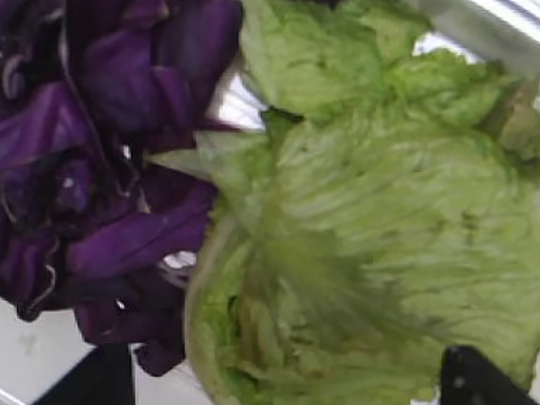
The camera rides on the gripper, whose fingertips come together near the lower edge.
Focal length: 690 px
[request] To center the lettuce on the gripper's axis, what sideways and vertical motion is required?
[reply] 1 inch to the right, then 0 inches up
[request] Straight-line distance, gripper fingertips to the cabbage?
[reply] approx. 4 inches
